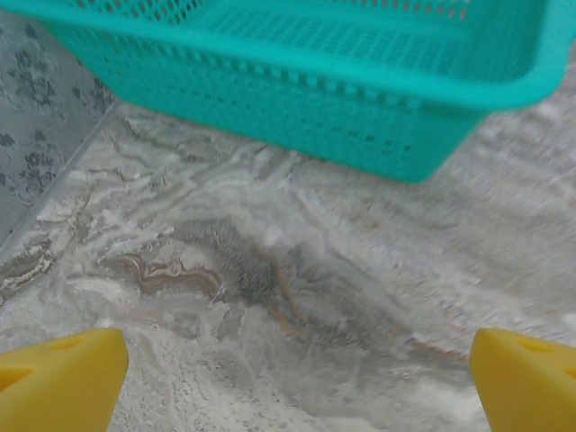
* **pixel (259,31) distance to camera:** 14 inches.
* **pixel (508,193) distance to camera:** 9 inches.
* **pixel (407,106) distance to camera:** 7 inches.
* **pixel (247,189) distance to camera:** 10 inches.
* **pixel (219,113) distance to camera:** 10 inches.
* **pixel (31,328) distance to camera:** 8 inches.
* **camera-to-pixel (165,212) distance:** 10 inches.
